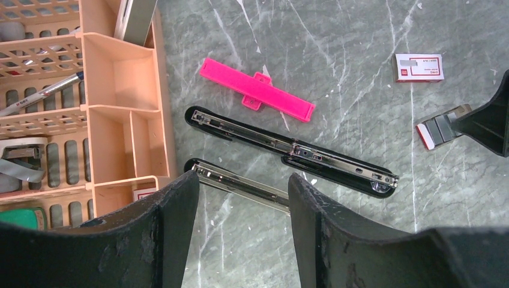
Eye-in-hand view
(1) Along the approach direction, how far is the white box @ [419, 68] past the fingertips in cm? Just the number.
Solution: 23.7
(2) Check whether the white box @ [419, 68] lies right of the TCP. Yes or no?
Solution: yes
